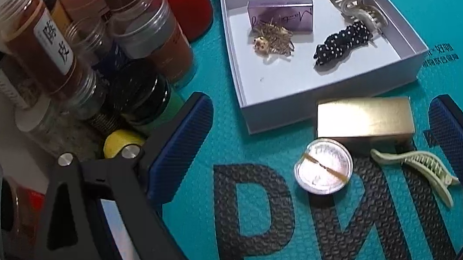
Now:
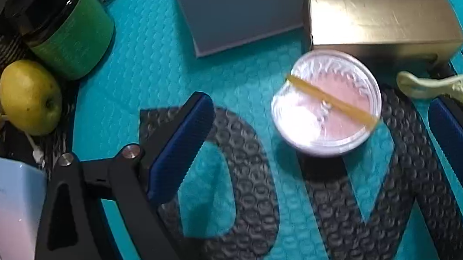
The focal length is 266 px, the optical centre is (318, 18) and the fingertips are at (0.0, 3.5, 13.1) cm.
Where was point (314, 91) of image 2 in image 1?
[317, 161]
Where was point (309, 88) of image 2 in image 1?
[314, 160]
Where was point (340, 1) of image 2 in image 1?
[336, 110]
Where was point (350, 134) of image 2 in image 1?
[334, 184]
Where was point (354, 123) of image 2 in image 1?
[336, 179]
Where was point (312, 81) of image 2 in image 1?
[316, 156]
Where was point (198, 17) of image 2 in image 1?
[250, 115]
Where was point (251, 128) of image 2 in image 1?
[282, 177]
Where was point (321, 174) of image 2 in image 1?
[319, 204]
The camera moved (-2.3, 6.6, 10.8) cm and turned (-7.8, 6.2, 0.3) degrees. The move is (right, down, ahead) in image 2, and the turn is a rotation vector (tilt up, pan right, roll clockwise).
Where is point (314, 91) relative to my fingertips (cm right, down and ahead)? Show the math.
In image 1: (317, 161)
Lens distortion: too large to triangulate
Depth ≈ 12.5 cm
Right of the camera = (x - centre x) * depth / focal length = (314 - 318) * 12.5 / 266 = -0.2 cm
Down from the camera = (y - centre y) * depth / focal length = (91 - 18) * 12.5 / 266 = 3.4 cm
From the fingertips = (right, down, depth) - fingertips = (-0.2, 3.4, 12.5) - (0.0, 3.5, 13.1) = (-0.2, -0.1, -0.6) cm
Would closing now pinch that exact spot? yes
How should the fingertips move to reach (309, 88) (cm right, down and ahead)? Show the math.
In image 1: (314, 160)
Lens distortion: too large to triangulate
Depth ≈ 12.5 cm
Right of the camera = (x - centre x) * depth / focal length = (309 - 318) * 12.5 / 266 = -0.4 cm
Down from the camera = (y - centre y) * depth / focal length = (88 - 18) * 12.5 / 266 = 3.3 cm
From the fingertips = (right, down, depth) - fingertips = (-0.4, 3.3, 12.5) - (0.0, 3.5, 13.1) = (-0.4, -0.2, -0.6) cm
Would closing now pinch that exact spot? yes
